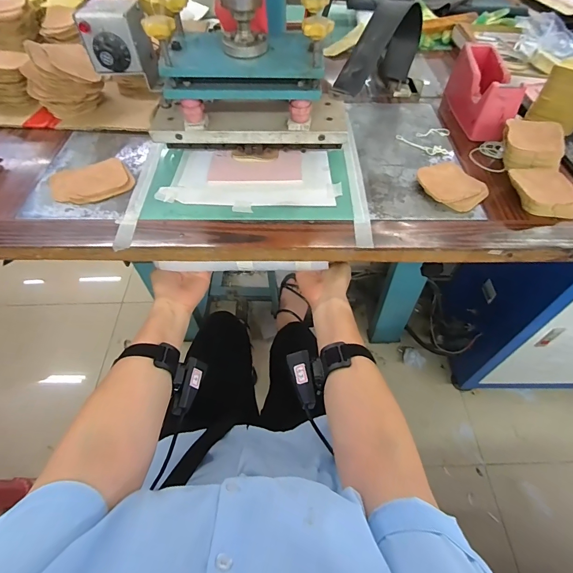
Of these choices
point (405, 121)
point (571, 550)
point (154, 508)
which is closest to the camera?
point (154, 508)

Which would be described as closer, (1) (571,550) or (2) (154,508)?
(2) (154,508)

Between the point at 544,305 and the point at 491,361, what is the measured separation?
0.272m

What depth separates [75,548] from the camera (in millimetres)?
243

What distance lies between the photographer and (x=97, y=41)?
0.481 metres

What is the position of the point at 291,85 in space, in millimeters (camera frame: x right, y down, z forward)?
(8, -280, 482)

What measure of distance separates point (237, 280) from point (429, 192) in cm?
96.3

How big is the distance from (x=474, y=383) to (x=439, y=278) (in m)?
0.340

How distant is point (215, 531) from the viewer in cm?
26.9

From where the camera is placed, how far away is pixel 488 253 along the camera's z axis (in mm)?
489

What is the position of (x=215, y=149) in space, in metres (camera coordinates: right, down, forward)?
(-0.123, -0.238, 0.601)

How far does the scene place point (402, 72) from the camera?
2.347ft

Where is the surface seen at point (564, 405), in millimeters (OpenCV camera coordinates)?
(952, 405, 1179)

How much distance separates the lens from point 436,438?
105.7cm

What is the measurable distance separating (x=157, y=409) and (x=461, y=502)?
963mm

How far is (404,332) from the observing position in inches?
48.01

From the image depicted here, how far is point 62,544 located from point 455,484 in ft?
3.415

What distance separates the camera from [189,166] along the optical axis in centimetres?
58.8

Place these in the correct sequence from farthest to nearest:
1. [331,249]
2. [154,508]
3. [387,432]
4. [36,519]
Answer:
[331,249]
[387,432]
[154,508]
[36,519]

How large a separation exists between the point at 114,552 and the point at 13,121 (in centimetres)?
76.3

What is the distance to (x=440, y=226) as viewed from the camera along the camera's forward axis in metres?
0.502

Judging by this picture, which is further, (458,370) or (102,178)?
(458,370)
